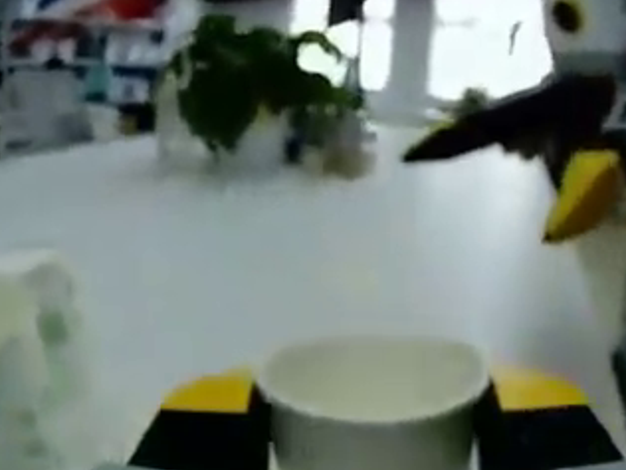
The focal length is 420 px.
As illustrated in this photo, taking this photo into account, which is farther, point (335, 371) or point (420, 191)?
point (420, 191)

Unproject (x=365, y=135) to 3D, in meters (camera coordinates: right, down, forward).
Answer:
(0.099, -0.188, 0.784)

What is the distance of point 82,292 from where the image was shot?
326mm

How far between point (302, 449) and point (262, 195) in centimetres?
56.8

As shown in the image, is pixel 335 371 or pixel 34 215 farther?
pixel 34 215

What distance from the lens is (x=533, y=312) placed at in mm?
317

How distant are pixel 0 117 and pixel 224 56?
2.37 metres

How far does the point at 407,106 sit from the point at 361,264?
5018mm

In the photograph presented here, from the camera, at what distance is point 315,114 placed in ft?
2.54

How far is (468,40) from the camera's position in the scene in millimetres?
4483

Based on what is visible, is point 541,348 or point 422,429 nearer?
point 422,429

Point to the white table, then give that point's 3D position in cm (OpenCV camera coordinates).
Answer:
[260, 252], at (-5.4, 1.9, 43.7)

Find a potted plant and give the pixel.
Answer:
(250, 84)

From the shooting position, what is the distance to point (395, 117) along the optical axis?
5.12 metres

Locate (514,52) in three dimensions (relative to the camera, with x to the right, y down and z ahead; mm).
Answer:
(1372, -1243, 2469)

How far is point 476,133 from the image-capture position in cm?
26.7

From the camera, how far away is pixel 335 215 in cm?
56.2

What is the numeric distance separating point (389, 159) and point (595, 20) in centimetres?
81.3

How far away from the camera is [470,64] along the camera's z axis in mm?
4547
